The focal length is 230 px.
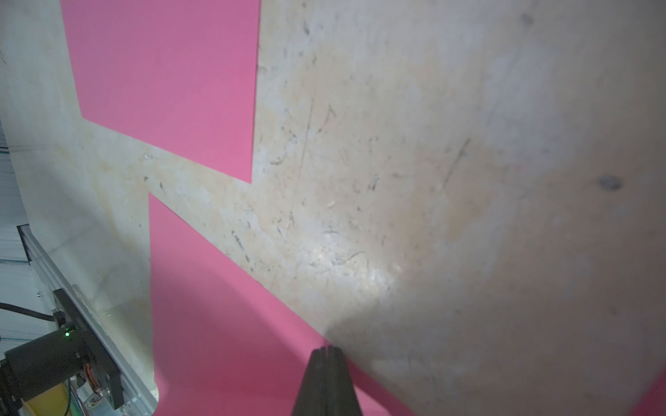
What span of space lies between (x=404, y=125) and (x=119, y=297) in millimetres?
291

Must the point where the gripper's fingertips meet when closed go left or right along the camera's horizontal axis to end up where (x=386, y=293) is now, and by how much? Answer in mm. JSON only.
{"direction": "right", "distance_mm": 18}

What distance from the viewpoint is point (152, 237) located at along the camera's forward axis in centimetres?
15.8

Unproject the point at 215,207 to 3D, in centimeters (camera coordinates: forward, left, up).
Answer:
(11.4, 5.5, 0.6)

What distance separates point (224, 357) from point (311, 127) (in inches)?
5.38

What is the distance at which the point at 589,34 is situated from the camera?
0.141 feet

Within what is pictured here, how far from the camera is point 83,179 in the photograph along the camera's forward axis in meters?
0.20

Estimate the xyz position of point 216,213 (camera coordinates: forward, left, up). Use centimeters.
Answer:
(11.4, 5.5, 0.3)

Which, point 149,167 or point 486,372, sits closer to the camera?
point 486,372

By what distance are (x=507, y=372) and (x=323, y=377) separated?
52 millimetres

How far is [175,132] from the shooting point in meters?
0.12

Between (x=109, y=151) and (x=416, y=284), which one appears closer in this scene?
(x=416, y=284)

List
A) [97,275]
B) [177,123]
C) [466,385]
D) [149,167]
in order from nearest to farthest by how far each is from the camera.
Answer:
1. [466,385]
2. [177,123]
3. [149,167]
4. [97,275]

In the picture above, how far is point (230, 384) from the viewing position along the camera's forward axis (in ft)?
0.48

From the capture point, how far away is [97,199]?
198 millimetres

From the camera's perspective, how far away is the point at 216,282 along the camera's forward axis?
12.8cm

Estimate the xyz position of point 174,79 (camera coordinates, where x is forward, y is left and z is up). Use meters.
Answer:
(0.108, 0.071, 0.061)

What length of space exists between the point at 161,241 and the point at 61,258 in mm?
312

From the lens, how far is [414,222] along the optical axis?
2.62 inches

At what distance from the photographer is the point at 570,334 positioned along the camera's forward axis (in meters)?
0.05

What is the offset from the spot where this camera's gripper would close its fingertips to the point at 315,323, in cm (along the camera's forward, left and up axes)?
(0.1, 0.6, 1.1)

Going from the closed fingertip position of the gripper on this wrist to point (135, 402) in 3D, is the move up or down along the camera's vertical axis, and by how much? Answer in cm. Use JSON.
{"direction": "down", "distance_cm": 14.7}

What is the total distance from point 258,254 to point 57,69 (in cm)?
23.1

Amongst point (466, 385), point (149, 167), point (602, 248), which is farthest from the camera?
point (149, 167)

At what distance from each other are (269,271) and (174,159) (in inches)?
3.05

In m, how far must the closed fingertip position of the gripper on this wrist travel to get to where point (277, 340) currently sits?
0.03

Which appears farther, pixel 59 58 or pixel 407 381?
pixel 59 58
